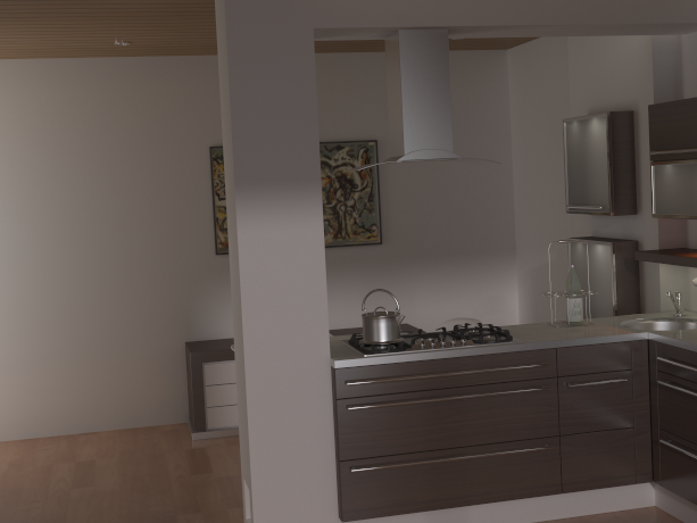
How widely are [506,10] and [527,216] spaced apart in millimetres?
3150

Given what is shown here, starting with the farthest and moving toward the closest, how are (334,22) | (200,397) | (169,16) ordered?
(200,397) > (169,16) > (334,22)

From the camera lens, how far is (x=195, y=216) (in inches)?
293

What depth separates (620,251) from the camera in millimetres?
5804

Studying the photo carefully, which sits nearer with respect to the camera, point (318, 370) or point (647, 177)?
point (318, 370)

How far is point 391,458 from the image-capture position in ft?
15.5

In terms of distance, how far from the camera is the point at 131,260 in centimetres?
736

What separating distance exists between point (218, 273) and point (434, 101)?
10.3ft

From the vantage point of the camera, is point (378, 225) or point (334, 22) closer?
point (334, 22)

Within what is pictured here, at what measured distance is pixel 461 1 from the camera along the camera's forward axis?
15.6 ft

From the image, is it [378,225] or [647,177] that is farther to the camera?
[378,225]

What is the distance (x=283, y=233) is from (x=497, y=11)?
1.48 meters

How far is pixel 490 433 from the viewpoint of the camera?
4829mm

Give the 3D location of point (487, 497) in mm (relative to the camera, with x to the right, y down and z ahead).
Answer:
(663, 1126, 4847)

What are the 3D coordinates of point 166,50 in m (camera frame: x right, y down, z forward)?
(-1.27, -1.48, 7.02)

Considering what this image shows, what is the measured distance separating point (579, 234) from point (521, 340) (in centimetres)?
189

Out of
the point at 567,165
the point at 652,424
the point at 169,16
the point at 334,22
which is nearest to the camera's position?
the point at 334,22

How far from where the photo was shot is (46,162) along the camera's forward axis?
7.17 m

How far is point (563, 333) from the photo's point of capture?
5.07 m

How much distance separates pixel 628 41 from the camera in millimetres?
5767

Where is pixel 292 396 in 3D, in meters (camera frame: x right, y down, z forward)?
(-0.26, 0.62, 4.68)

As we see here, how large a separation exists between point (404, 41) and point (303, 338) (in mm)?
1482

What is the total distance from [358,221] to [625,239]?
2.35 m
